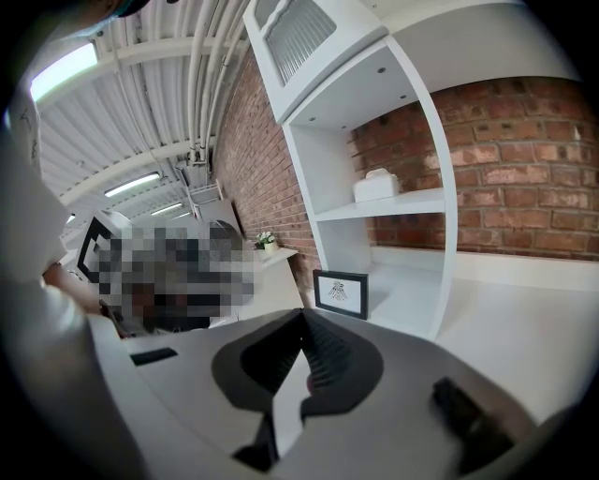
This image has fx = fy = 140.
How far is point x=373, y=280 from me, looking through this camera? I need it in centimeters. ~40.5 cm
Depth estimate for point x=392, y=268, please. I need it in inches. ~16.8 in
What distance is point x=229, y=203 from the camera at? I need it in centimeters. ~207.5 cm
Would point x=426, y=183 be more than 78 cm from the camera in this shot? No
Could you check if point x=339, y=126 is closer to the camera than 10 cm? No
